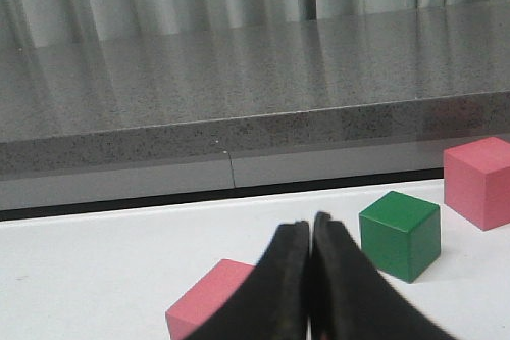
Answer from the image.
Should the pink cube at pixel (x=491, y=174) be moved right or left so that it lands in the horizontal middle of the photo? left
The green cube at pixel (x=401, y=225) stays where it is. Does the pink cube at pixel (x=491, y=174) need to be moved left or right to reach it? left
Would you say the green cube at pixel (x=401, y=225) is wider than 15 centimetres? Nope
